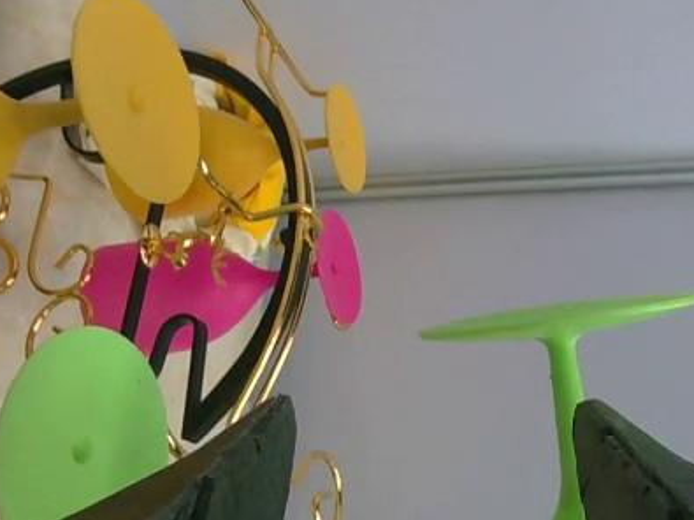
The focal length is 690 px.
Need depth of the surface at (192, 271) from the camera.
About 45.2 cm.

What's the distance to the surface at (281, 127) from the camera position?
About 37.8 cm.

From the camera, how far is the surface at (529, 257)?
About 91.4 cm.

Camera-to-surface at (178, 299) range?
About 45.0 cm.

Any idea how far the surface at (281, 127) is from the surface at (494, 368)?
About 58.1 cm.

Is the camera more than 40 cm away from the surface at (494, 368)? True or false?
True.

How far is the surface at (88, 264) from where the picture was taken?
About 46.8 cm.

